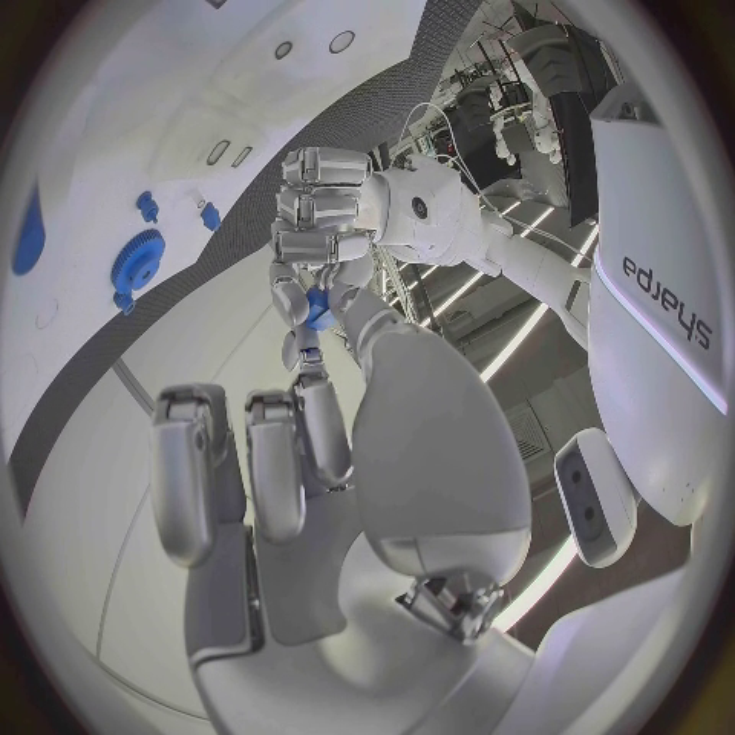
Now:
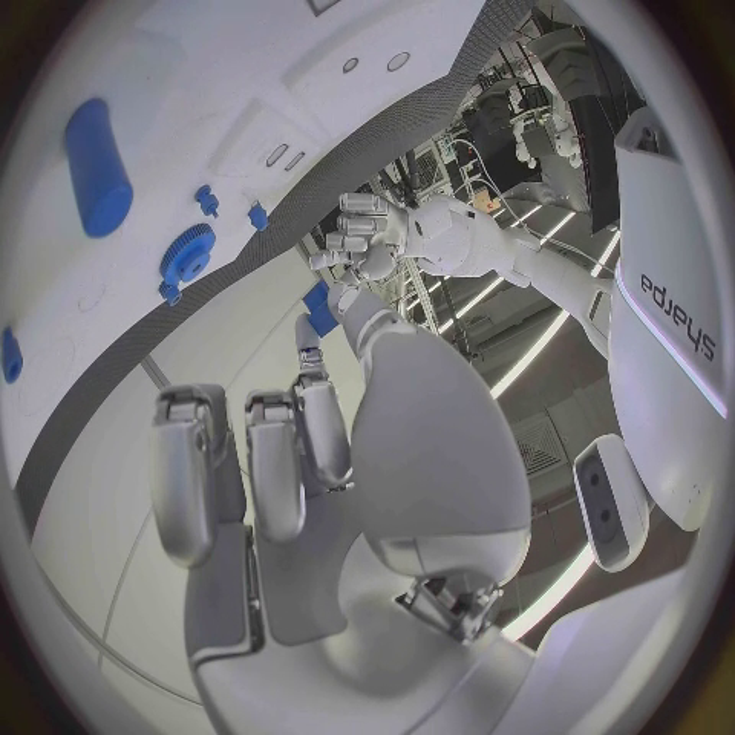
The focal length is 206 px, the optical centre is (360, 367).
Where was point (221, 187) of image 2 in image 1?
[162, 192]
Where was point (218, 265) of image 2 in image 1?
[176, 269]
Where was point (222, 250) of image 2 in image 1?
[175, 254]
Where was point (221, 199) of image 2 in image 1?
[162, 204]
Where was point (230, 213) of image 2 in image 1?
[176, 217]
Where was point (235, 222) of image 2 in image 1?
[183, 225]
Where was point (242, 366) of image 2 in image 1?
[218, 370]
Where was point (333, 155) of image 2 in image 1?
[290, 148]
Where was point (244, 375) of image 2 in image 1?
[220, 379]
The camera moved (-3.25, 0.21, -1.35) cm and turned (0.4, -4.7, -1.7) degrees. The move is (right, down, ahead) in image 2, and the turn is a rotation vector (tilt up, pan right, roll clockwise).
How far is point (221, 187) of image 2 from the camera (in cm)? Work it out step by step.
Match in image 1: (162, 192)
Lens distortion: too large to triangulate
Depth by eye ≈ 12.4 cm
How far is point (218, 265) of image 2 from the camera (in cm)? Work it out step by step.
Match in image 1: (176, 269)
Lens distortion: too large to triangulate
Depth by eye ≈ 25.9 cm
